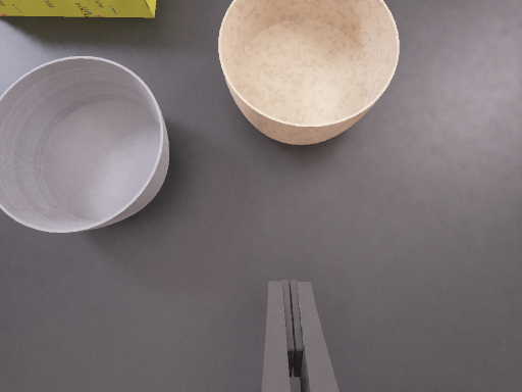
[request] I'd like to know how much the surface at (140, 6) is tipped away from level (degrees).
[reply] 90
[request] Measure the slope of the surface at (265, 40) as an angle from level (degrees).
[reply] 0
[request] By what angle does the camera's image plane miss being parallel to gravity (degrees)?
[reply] 79
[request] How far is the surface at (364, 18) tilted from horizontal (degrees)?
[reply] 84
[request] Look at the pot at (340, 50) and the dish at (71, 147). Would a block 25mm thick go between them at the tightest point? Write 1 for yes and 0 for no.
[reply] 1
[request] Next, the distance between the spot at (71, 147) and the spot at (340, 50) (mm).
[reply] 198
